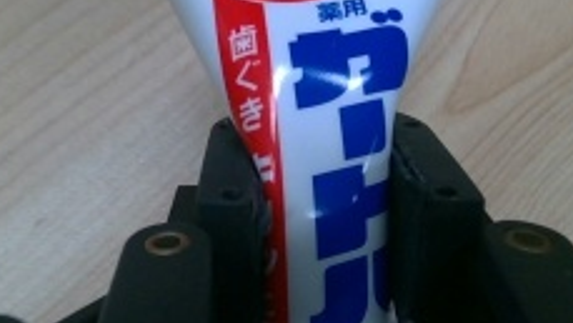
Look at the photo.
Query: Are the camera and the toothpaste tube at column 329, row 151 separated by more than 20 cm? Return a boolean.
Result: False
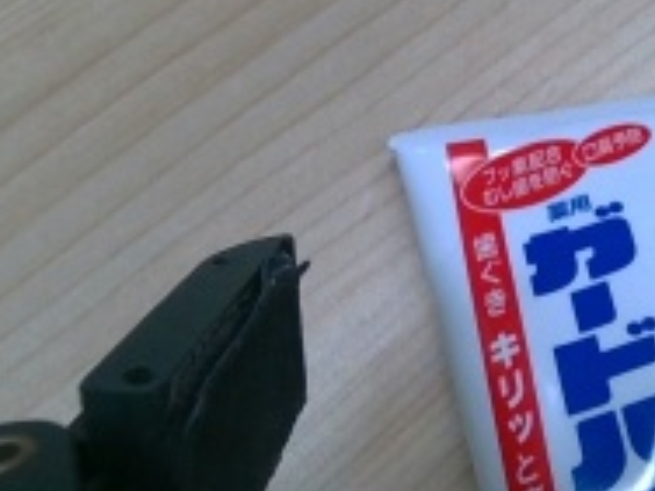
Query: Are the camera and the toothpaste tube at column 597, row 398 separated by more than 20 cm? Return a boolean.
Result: False
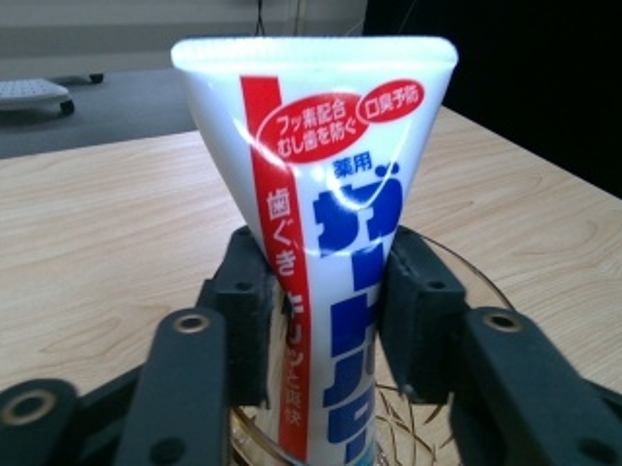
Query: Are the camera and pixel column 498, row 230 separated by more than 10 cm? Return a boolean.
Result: True
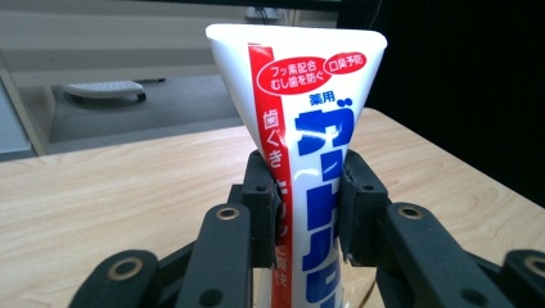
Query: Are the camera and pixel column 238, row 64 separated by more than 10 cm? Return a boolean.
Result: False
